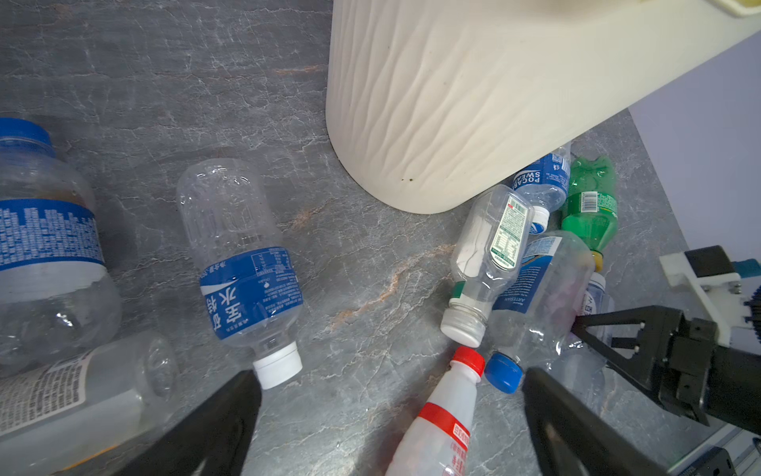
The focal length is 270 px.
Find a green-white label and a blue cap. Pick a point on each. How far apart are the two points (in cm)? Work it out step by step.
Green-white label: at (505, 245), depth ≈ 27.4 cm
Blue cap: at (503, 372), depth ≈ 25.3 cm
Difference in the image plane ≈ 11.2 cm
Depth difference = 27.4 − 25.3 = 2.1 cm
Distance = √(difference in the image plane² + depth difference²) = √(11.2² + 2.1²) = 11.4 cm
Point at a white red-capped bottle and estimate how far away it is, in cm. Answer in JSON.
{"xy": [432, 452], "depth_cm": 21.0}
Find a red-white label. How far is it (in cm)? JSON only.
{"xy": [434, 413], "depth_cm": 22.9}
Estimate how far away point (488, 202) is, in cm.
29.7
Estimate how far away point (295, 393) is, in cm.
22.9
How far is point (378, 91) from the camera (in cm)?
18.7
